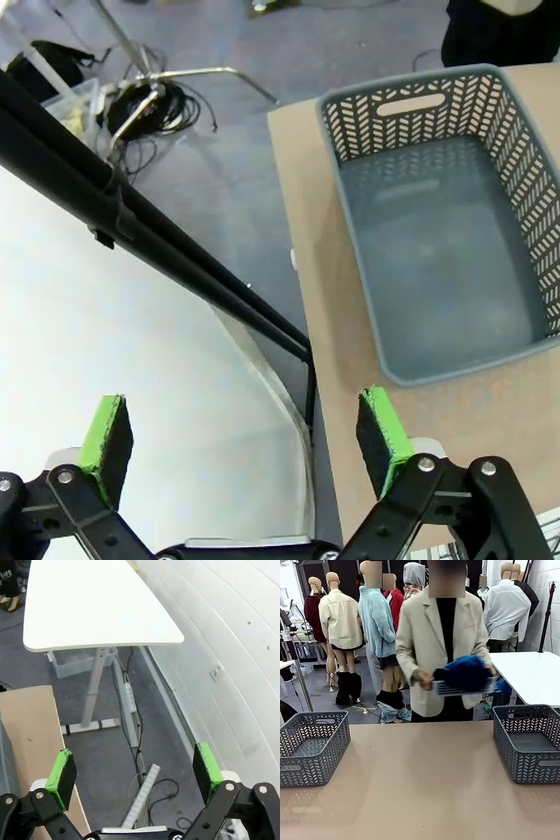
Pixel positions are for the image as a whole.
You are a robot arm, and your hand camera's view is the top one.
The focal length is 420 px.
From the camera's point of view, which is nearer: point (x=328, y=44) or the black stand pole seen at (x=95, y=186)?
Answer:
black stand pole seen at (x=95, y=186)
Tell me if point (x=49, y=349) is nearer to the camera than 1100 millimeters.
Answer:
Yes
From where this photo was taken, how far away is point (x=72, y=127) in millimeters?
Answer:
1765
